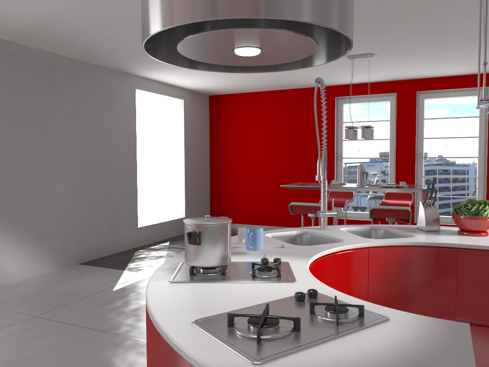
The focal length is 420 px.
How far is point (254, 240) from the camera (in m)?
1.914
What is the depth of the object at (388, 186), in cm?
490.8
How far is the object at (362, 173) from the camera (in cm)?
525.8
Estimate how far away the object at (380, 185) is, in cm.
516.9
